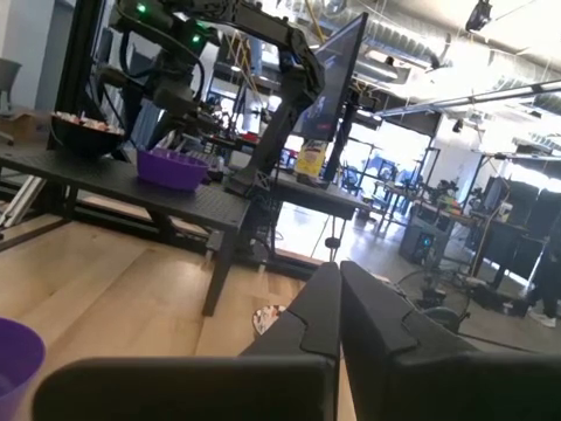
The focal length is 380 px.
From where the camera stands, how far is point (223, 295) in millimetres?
610

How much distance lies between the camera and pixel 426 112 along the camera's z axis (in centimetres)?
449.9

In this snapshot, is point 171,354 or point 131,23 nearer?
point 171,354

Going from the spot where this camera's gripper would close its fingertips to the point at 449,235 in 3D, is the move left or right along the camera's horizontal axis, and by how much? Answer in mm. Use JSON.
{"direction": "right", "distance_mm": 1675}

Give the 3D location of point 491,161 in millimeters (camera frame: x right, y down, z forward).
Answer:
(2391, -549, 4169)

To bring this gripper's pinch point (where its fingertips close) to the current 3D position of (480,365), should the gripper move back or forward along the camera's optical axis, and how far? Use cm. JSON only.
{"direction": "back", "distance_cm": 7.1}

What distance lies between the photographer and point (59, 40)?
13.598ft

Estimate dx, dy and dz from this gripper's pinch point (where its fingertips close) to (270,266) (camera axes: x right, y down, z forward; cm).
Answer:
(-3.6, 9.3, 66.6)

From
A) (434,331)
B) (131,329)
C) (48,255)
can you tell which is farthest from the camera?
(48,255)

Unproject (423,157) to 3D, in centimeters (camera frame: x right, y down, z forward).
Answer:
(165.7, -61.3, 431.3)

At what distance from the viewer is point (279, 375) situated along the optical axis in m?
0.035

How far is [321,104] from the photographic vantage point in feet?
3.887

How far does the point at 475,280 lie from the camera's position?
345.3cm

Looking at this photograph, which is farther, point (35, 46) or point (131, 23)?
point (35, 46)

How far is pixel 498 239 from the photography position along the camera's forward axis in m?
3.740

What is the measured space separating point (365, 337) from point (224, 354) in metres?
0.415

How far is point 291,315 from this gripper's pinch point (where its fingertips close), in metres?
0.039

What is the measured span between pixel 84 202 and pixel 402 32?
3720mm

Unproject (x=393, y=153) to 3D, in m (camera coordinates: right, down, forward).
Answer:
(1.335, -0.668, 4.434)

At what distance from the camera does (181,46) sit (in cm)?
56.5

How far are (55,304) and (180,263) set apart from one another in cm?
24.4

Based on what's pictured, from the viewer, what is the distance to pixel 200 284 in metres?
0.626

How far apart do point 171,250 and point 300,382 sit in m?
0.729

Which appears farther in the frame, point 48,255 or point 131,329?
point 48,255

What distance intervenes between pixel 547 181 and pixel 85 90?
452.1cm

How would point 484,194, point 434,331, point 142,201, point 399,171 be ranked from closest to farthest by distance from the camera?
1. point 434,331
2. point 142,201
3. point 484,194
4. point 399,171

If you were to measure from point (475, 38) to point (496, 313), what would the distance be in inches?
105.44
